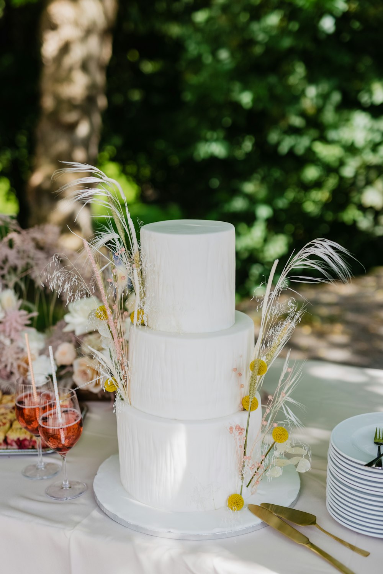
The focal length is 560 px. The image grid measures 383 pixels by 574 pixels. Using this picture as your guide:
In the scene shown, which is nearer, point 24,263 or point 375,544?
point 375,544

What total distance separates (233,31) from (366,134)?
5.34 ft

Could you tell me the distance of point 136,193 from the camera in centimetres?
737

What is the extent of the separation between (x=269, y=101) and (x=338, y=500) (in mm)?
4724

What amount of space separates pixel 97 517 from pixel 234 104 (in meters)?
5.09

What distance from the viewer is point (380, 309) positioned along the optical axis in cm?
558

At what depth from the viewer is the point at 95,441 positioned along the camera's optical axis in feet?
5.48

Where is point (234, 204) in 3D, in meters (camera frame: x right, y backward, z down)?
(0.45, -5.71, -0.85)

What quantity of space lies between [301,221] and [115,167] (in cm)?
269

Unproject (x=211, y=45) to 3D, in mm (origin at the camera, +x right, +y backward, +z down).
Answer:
(195, -5379, -2335)

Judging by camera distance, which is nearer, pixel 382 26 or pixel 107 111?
pixel 382 26

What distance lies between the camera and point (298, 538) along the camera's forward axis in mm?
1172

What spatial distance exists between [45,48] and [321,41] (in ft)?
8.86

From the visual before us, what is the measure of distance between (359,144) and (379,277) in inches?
60.6

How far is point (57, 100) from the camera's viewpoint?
13.0ft

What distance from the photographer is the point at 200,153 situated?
5773 millimetres

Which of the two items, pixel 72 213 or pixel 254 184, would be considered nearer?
pixel 72 213

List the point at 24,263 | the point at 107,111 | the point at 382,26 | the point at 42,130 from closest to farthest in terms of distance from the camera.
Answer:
the point at 24,263 < the point at 42,130 < the point at 382,26 < the point at 107,111

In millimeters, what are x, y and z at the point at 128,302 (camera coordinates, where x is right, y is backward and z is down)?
(-162, -1428, 40)

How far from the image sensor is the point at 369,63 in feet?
17.5

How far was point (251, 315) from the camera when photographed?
5.49 m

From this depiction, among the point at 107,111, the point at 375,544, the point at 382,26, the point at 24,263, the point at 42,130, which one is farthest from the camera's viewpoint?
the point at 107,111

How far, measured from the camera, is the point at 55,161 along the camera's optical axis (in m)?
4.05
